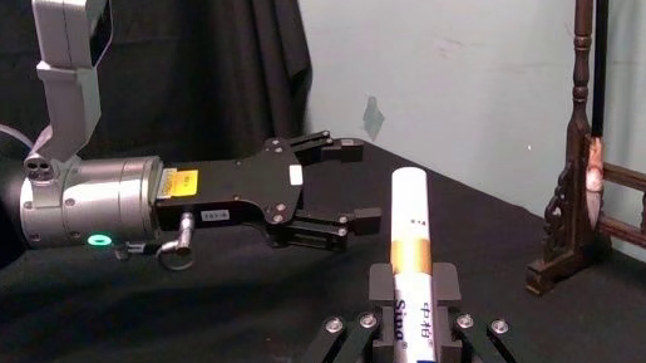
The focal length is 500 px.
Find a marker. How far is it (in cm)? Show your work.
Pixel: (410, 246)
Endpoints: (393, 273), (431, 272)
Size in the image = √((431 − 393)² + (273 − 272)²) = 38 px
Actual size ≈ 1.2 cm
Depth = focal length × actual size ÷ size in the image = 500 × 1.2 ÷ 38 = 15.8 cm
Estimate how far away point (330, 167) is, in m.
0.725
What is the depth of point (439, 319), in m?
0.142
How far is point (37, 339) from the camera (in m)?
0.394
